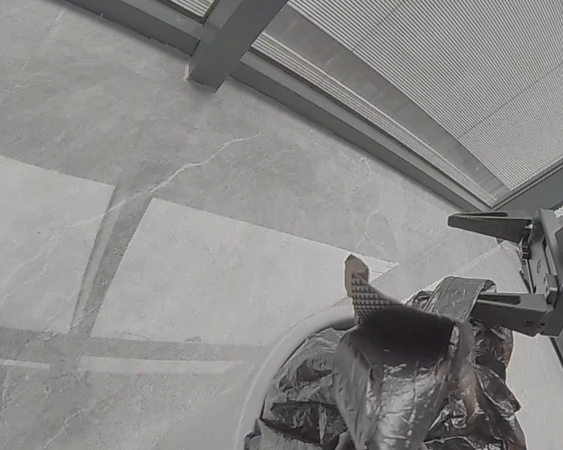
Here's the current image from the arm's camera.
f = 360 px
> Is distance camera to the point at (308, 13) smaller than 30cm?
No.
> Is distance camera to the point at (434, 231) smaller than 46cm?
No.
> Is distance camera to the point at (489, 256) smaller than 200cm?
Yes.
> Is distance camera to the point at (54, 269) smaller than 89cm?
Yes.
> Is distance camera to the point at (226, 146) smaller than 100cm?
Yes.
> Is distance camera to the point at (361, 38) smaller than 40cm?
No.
